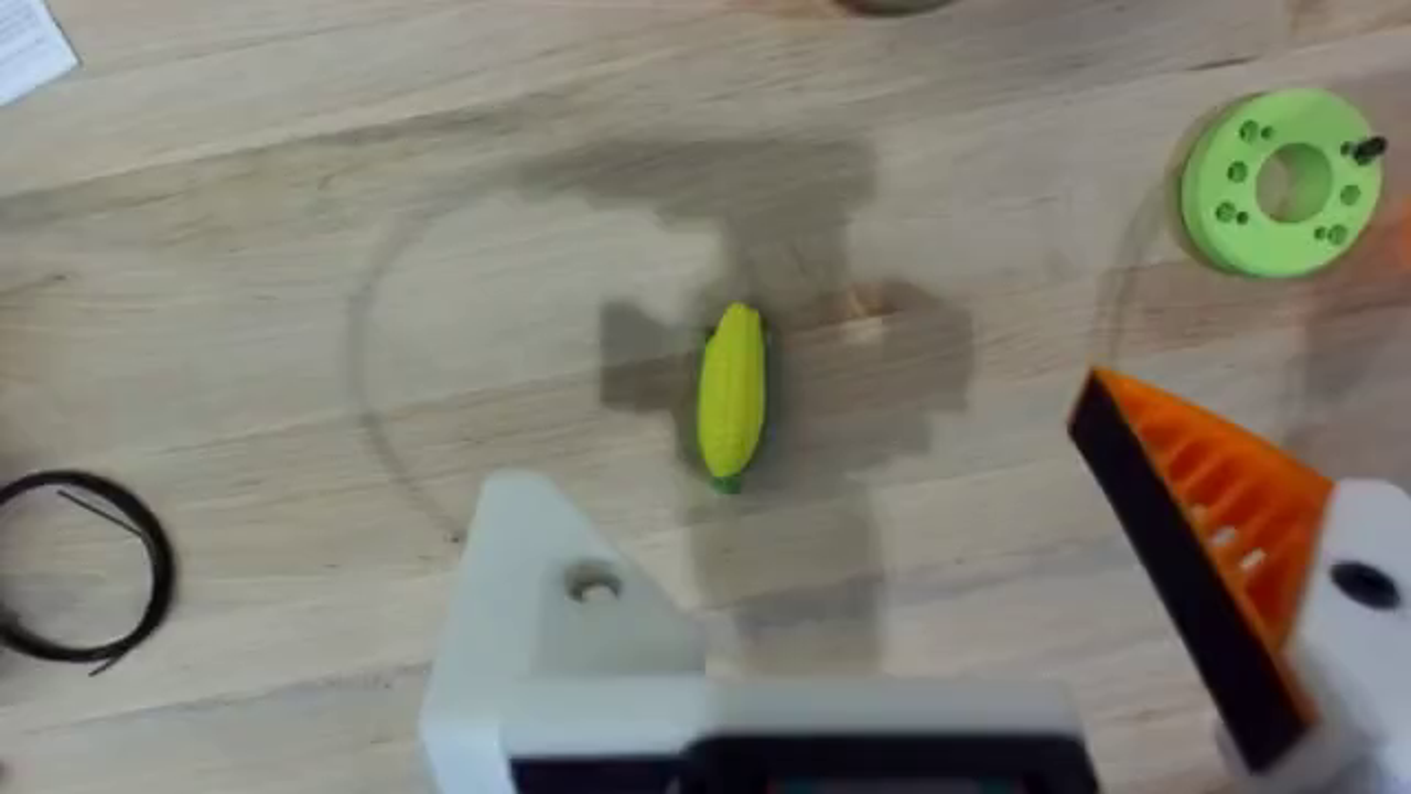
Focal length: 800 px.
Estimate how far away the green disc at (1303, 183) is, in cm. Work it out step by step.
Actual size: about 9.5 cm
Opposite edges: (1182, 183), (1381, 183)
Size in the image = 1381 - 1182 = 199 px
Distance from the camera = focal length * actual size / size in the image = 800 * 9.5 / 199 = 38.2 cm
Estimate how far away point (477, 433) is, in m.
0.419
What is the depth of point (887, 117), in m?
0.411
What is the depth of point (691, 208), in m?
0.413
